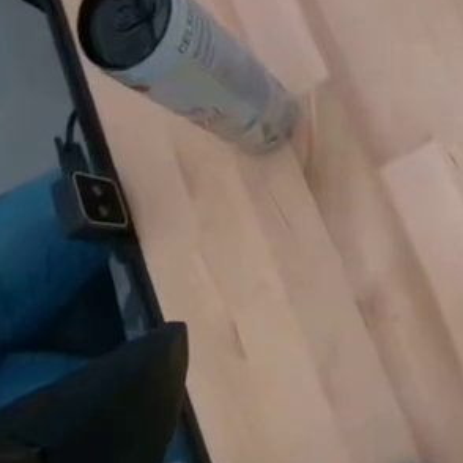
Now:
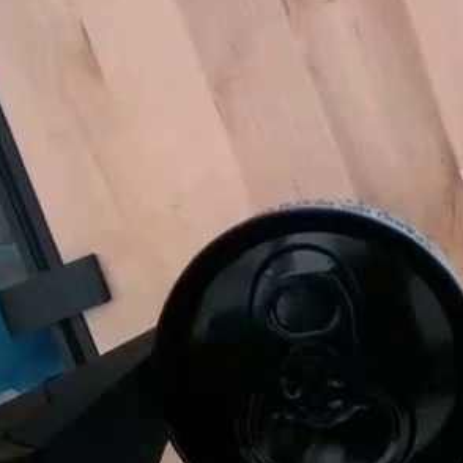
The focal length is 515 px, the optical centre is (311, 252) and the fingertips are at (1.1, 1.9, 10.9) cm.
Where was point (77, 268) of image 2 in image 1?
out of view
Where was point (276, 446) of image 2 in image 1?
out of view
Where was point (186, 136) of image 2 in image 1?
[302, 405]
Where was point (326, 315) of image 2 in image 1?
out of view
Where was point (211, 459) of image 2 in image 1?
out of view
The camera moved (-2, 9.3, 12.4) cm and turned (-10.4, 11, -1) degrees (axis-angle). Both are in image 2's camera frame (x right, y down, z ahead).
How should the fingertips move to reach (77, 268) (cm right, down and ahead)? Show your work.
In image 1: out of view, so can't triangulate
Depth by eye ≈ 24.9 cm
Right of the camera = (x - centre x) × depth / focal length = (77 - 311) × 24.9 / 515 = -11.3 cm
Down from the camera = (y - centre y) × depth / focal length = (268 - 252) × 24.9 / 515 = 0.8 cm
From the fingertips = (right, down, depth) - fingertips = (-11.3, 0.8, 24.9) - (1.1, 1.9, 10.9) = (-12.4, -1.1, 14.0) cm
Between the fingers? no
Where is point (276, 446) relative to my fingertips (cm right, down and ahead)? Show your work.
In image 1: out of view, so can't triangulate
Depth by eye ≈ 9.3 cm
Right of the camera = (x - centre x) × depth / focal length = (276 - 311) × 9.3 / 515 = -0.6 cm
Down from the camera = (y - centre y) × depth / focal length = (446 - 252) × 9.3 / 515 = 3.5 cm
From the fingertips = (right, down, depth) - fingertips = (-0.6, 3.5, 9.3) - (1.1, 1.9, 10.9) = (-1.7, 1.6, -1.6) cm
Between the fingers? yes
